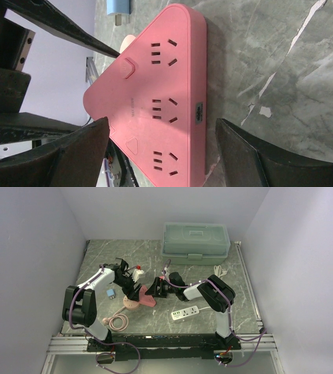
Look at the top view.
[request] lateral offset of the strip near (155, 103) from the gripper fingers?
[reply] Left by 0.006 meters.
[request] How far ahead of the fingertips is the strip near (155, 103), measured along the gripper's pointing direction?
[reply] 0.015 meters.
